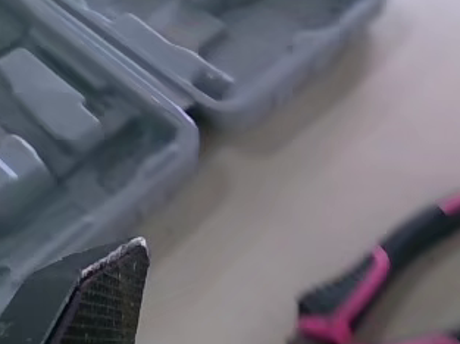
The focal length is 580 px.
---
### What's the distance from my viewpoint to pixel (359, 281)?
The range from the camera to pixel (359, 281) is 19.4 cm.

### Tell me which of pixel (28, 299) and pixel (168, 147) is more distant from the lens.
Looking at pixel (28, 299) and pixel (168, 147), the one further back is pixel (168, 147).

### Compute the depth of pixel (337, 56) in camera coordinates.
In this image, the depth of pixel (337, 56) is roughly 27.2 cm.

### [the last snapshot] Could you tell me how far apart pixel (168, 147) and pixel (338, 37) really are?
The distance of pixel (168, 147) from pixel (338, 37) is about 9.7 cm.

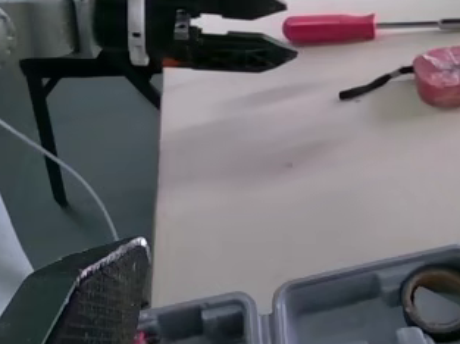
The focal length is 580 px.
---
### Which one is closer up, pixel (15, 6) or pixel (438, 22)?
Looking at pixel (15, 6) and pixel (438, 22), the camera sits closer to pixel (15, 6).

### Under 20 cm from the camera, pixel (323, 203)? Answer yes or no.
no

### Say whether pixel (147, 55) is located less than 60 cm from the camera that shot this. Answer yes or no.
yes

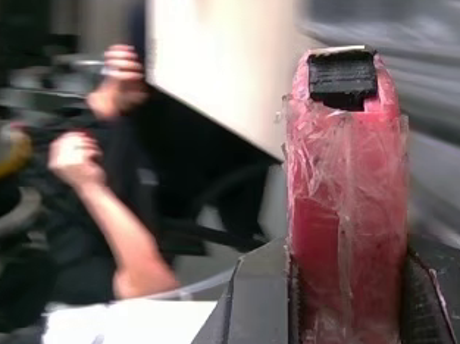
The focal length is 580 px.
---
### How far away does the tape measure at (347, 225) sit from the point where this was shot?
The tape measure at (347, 225) appears at a camera distance of 8.4 cm.

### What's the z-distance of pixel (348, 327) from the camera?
The range from the camera to pixel (348, 327) is 8.7 cm.

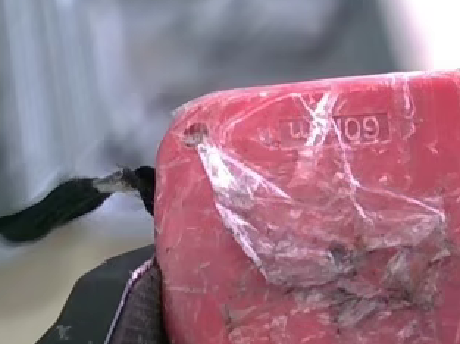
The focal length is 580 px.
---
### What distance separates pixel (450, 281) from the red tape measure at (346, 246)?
Measured point to point, pixel (450, 281) and the red tape measure at (346, 246) are 1.6 cm apart.

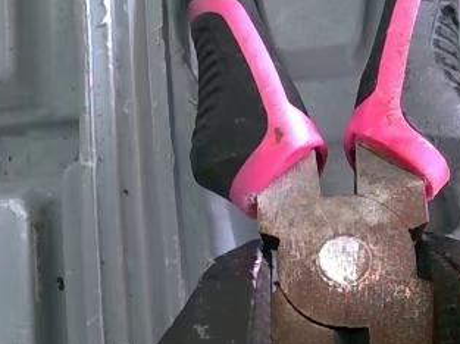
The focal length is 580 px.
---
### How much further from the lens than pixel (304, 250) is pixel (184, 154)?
The additional distance from the camera to pixel (184, 154), beyond pixel (304, 250), is 3.4 cm.

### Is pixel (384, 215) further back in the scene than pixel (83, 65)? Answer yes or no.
no

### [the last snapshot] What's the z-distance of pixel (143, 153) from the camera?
The camera sees pixel (143, 153) at a depth of 12.0 cm.

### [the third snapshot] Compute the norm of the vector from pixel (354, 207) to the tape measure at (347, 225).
The distance of pixel (354, 207) from the tape measure at (347, 225) is about 0.3 cm.

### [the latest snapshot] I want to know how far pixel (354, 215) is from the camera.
The depth at pixel (354, 215) is 8.6 cm.

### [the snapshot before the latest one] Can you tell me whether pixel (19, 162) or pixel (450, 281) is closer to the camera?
In the depth comparison of pixel (19, 162) and pixel (450, 281), the closer one is pixel (450, 281).

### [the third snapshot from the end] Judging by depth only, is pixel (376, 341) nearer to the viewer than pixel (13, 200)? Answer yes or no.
yes

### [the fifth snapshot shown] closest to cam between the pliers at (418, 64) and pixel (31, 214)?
The nearer to the camera, of the pliers at (418, 64) and pixel (31, 214), is the pliers at (418, 64).

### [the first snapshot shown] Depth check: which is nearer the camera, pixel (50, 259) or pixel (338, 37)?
Depth-wise, of pixel (50, 259) and pixel (338, 37), the nearer is pixel (50, 259).

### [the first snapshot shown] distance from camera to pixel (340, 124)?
The estimated depth of pixel (340, 124) from the camera is 24.8 cm.

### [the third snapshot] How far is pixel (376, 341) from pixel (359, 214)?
In the real scene, pixel (376, 341) and pixel (359, 214) are separated by 2.1 cm, point to point.

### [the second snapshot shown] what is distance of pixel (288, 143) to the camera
By my estimate, pixel (288, 143) is 45.3 cm from the camera.

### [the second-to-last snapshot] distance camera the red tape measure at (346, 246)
The distance from the camera to the red tape measure at (346, 246) is 8.5 cm.

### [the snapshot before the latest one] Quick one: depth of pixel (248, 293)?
From the lens, pixel (248, 293) is about 8.6 cm away.

